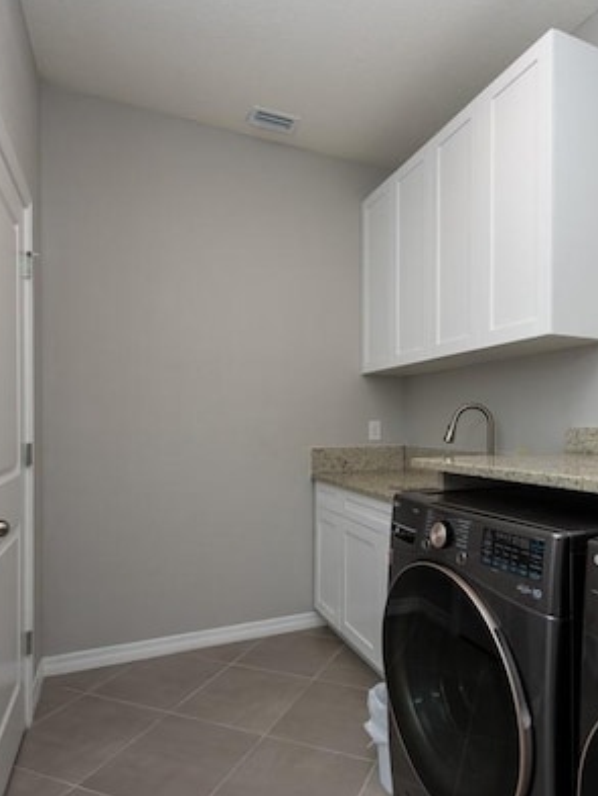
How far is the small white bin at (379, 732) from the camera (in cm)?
155.1
